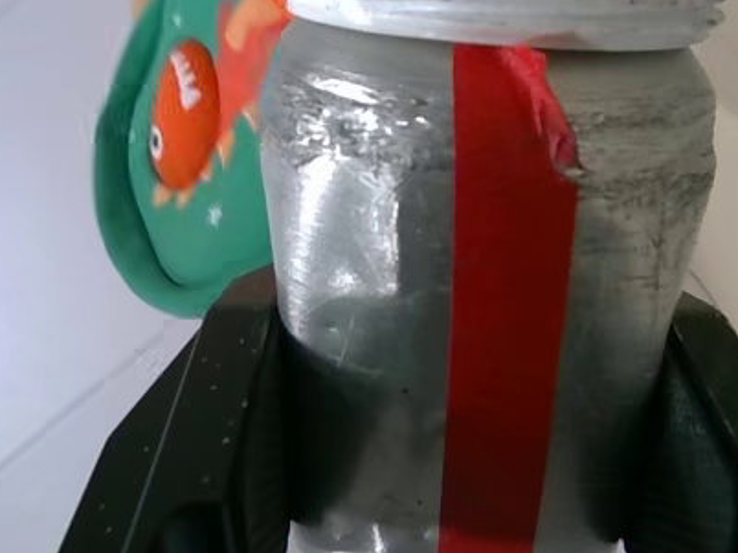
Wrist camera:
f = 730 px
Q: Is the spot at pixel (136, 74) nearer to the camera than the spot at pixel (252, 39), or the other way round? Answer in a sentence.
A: The spot at pixel (252, 39) is the nearer one.
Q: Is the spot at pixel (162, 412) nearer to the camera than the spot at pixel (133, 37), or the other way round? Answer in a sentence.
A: The spot at pixel (162, 412) is the nearer one.
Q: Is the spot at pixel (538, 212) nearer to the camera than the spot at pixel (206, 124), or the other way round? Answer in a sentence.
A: The spot at pixel (538, 212) is the nearer one.
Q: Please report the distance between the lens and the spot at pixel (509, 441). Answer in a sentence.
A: The spot at pixel (509, 441) sits about 0.069 metres away.
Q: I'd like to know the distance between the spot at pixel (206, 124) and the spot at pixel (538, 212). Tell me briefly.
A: 0.292 metres
